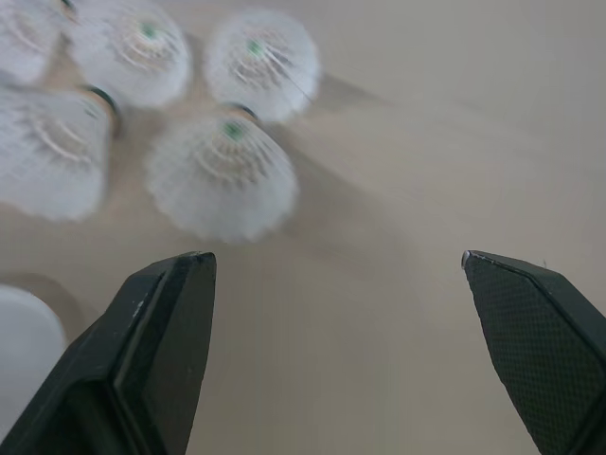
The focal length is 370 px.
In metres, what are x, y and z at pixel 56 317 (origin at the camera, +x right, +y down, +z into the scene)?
(-0.103, 0.037, 0.151)

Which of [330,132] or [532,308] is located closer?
[532,308]

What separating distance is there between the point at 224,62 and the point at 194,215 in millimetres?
113

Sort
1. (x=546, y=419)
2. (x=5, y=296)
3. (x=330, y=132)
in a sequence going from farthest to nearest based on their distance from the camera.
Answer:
(x=330, y=132)
(x=5, y=296)
(x=546, y=419)

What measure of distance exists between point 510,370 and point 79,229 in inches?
7.27

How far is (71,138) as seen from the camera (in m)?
0.199

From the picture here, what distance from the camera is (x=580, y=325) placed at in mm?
63

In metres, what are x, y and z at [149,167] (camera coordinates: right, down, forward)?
(-0.083, -0.033, 0.198)

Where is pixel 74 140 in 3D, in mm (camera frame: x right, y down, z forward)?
(-125, -48, 199)

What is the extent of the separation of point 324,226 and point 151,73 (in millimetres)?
159

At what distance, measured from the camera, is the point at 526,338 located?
76 millimetres

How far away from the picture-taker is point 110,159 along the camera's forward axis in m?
0.205

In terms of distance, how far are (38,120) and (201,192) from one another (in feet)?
0.307

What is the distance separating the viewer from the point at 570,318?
65mm

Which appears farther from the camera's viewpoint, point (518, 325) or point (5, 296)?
point (5, 296)

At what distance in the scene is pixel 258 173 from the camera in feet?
0.665

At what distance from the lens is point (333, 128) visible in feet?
0.780

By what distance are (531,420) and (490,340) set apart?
0.020m

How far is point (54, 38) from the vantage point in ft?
0.809

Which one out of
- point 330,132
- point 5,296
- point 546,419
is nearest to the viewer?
point 546,419

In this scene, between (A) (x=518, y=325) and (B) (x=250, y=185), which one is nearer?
(A) (x=518, y=325)

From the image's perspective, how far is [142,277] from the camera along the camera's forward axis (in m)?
0.077

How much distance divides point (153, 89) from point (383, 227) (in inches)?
6.69
